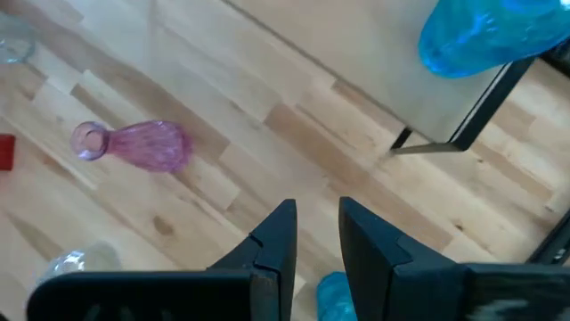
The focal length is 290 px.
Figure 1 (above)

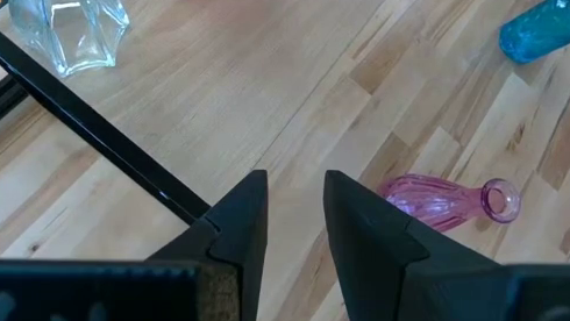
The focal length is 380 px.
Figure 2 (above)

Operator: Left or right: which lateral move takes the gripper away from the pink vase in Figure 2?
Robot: left
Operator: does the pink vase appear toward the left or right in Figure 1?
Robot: left
